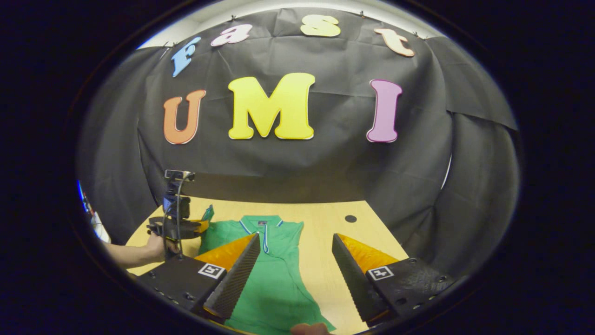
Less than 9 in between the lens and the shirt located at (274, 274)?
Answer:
no
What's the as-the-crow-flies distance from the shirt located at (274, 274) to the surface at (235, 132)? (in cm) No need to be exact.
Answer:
Just about 59 cm.
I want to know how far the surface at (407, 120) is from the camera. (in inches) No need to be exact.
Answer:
Its depth is about 19 in.
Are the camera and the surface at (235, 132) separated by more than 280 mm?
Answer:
yes
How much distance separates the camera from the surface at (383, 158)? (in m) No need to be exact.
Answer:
I'd say 0.58 m.
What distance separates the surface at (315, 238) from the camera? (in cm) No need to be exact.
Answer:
Close to 49 cm.
